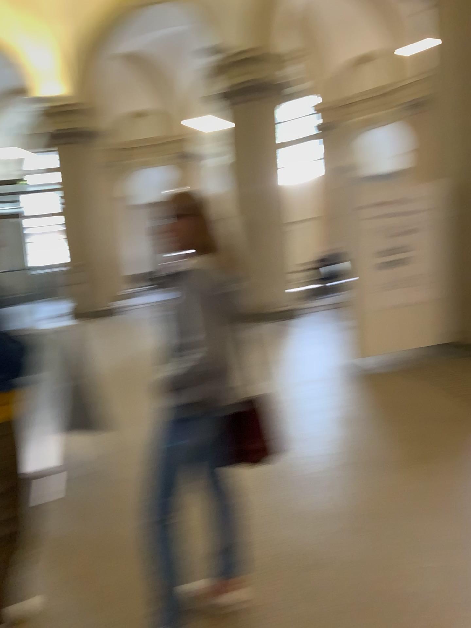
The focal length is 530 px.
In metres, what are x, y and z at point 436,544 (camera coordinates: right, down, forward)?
(0.92, 1.07, 2.42)

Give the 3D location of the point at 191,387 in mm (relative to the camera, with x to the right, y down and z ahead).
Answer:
(-154, 258, 1797)

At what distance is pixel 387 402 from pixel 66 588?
3014mm

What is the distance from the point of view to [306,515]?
9.10 ft

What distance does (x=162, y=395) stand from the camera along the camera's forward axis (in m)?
1.78

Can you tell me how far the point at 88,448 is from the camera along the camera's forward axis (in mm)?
3961

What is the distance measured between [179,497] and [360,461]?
1189mm

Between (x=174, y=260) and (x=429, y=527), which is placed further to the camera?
(x=429, y=527)

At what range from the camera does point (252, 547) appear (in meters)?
2.52

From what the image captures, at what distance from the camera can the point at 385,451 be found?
349 centimetres

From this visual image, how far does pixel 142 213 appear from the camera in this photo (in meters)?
1.94

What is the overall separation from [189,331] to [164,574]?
885mm

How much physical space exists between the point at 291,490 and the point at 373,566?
0.81 m

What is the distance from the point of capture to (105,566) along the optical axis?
2441 mm

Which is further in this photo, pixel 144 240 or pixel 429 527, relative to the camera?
pixel 429 527

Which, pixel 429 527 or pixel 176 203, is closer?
pixel 176 203

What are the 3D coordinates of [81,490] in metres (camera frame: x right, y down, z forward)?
(-0.97, 1.11, 3.27)

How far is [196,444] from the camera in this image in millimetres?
1950

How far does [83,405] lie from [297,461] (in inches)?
70.6

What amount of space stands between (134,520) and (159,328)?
743 millimetres

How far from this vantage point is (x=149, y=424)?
1836mm
